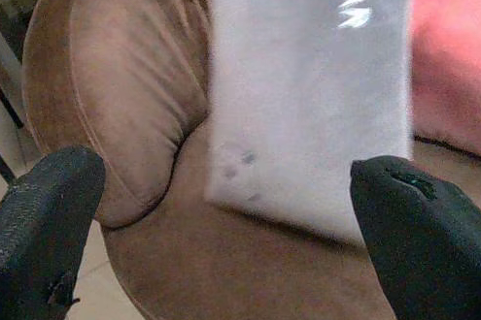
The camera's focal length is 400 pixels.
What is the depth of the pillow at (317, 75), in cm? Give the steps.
Physical span ≈ 18.0 cm
Opposite edges: (212, 75), (407, 75)
Apparent span = 407 - 212 = 195 px
Depth = focal length · physical span / apparent span = 400 · 18.0 / 195 = 36.9 cm
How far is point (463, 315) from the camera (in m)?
0.066
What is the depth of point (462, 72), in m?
0.491
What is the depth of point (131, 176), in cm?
56.1
